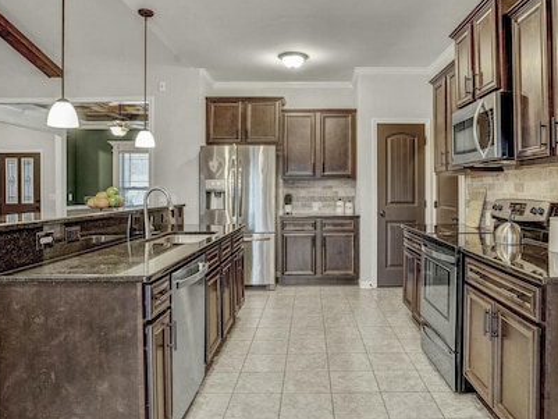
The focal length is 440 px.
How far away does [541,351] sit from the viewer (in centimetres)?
168

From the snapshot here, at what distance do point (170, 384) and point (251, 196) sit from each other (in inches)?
136

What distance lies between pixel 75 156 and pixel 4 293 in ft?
28.9

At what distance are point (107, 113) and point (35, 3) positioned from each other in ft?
11.3

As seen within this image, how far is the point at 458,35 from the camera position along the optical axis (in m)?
3.06

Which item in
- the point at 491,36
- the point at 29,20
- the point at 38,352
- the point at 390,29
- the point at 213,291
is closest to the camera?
the point at 38,352

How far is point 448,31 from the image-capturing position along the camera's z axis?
4074mm

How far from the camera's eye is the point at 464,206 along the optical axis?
170 inches

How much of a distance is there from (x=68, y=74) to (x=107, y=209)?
116 inches

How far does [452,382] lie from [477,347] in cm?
43

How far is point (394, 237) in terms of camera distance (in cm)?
542

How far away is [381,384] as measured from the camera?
2.78 metres

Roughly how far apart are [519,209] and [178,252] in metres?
2.26

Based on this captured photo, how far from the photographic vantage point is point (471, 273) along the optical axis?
7.85 ft

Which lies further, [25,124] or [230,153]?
[25,124]

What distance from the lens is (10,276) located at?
6.28ft

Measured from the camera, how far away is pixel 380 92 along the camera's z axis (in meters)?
5.41

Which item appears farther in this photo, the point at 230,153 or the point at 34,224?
the point at 230,153

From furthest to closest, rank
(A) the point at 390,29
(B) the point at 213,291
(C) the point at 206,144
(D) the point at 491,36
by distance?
(C) the point at 206,144 > (A) the point at 390,29 > (B) the point at 213,291 > (D) the point at 491,36

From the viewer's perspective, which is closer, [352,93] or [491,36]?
[491,36]

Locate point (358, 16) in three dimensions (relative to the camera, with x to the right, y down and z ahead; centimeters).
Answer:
(70, -168, 375)

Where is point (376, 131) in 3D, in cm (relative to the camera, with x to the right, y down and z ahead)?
(123, -98, 542)

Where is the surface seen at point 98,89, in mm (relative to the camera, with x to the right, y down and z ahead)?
(-2241, -1506, 5732)
